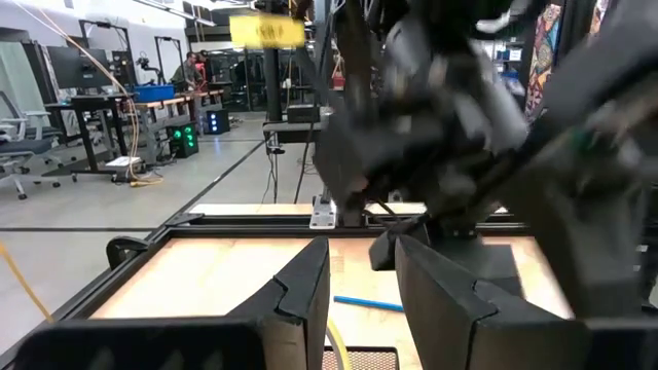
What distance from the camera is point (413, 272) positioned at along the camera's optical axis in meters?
0.087

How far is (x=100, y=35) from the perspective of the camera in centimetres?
441.1

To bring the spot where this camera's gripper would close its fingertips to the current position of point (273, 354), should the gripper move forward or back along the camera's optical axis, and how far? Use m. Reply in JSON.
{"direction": "back", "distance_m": 0.069}

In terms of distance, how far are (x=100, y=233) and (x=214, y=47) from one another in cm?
373.6

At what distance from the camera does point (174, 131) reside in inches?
186.67

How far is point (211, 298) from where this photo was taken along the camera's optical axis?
19.32 inches

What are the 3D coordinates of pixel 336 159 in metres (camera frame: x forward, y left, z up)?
(0.155, -0.002, 0.013)

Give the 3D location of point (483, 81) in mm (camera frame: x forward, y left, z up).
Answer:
(158, -73, 51)

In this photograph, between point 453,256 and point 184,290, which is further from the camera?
point 184,290

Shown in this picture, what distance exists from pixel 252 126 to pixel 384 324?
568.6 cm

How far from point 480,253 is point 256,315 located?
0.525 ft

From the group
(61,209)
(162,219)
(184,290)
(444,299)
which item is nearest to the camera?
(444,299)

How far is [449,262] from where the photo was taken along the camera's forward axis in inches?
3.29

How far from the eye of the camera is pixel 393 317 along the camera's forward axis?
0.443 metres

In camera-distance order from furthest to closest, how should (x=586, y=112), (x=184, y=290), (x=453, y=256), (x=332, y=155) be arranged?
(x=184, y=290) > (x=453, y=256) > (x=332, y=155) > (x=586, y=112)

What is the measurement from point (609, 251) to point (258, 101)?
586.4 cm

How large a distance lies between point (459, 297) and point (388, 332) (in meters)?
0.389

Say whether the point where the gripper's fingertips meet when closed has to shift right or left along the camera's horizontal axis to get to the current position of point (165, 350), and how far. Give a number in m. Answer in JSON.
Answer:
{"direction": "left", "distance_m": 0.028}

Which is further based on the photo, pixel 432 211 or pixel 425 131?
pixel 432 211

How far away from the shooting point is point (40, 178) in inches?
143.79

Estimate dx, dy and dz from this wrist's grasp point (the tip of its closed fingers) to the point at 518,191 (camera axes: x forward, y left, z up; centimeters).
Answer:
(1.3, -5.9, 1.8)

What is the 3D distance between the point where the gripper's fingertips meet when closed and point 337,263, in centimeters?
47.5

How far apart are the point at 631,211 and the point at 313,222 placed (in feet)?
1.912

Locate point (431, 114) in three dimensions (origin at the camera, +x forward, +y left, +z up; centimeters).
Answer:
(15.0, -4.5, 3.3)

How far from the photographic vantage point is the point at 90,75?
12.268 ft

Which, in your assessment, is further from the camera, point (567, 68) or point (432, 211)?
point (432, 211)

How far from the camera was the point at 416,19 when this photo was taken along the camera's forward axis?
6.79 inches
